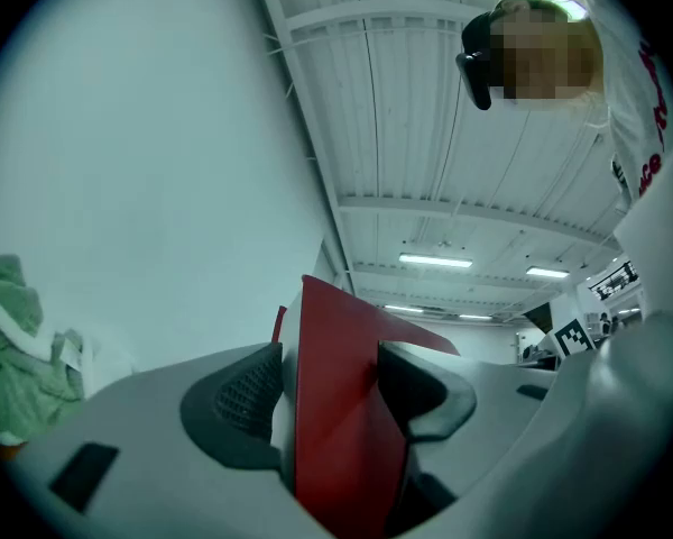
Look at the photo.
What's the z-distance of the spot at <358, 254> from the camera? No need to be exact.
12 ft.
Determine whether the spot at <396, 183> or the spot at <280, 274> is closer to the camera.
The spot at <280, 274>.
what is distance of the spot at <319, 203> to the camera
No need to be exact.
7 ft.
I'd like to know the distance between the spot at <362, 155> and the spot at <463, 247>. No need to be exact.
8 ft.
